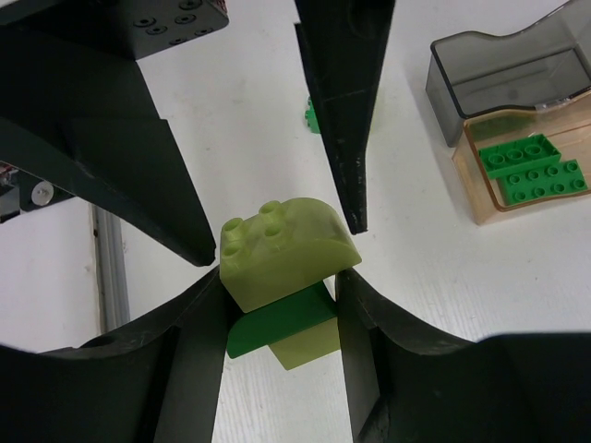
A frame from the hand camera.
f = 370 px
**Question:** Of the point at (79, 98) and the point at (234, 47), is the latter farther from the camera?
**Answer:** yes

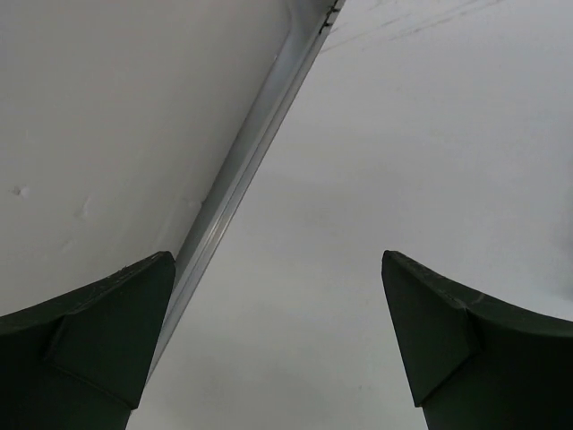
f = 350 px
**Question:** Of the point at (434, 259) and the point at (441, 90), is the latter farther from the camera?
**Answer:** yes

